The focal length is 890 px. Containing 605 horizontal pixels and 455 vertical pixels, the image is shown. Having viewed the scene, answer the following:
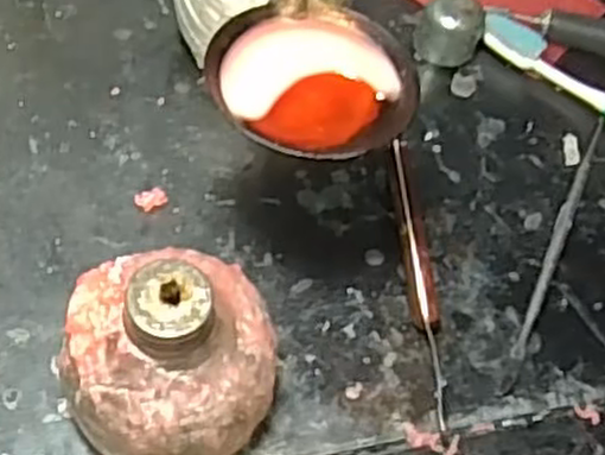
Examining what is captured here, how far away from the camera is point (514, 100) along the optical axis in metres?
0.451

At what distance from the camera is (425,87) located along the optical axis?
1.537ft

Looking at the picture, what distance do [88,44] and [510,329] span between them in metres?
0.235

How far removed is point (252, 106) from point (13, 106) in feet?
0.523

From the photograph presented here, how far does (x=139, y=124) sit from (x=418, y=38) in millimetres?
151

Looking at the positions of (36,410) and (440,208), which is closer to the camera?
(36,410)

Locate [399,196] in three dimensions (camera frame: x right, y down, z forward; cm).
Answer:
(4.1, -1.4, 39.8)

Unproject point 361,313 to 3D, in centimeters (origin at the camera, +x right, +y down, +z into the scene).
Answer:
(2.3, 3.4, 37.6)

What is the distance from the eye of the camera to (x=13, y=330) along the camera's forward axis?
0.348 metres

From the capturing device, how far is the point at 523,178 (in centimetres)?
42.8

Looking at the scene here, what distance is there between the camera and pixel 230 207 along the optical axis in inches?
15.44

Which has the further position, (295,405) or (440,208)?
(440,208)

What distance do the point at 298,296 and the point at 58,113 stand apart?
140 millimetres

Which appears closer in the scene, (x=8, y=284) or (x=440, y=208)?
(x=8, y=284)

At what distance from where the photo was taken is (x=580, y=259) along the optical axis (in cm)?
40.3

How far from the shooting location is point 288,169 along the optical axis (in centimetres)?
40.8

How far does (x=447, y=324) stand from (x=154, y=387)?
0.140 m

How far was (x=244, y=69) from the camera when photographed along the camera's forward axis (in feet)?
0.994

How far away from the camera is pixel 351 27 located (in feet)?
1.042

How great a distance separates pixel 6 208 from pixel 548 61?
0.893 feet

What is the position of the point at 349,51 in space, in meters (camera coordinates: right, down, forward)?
(0.016, -0.062, 0.313)
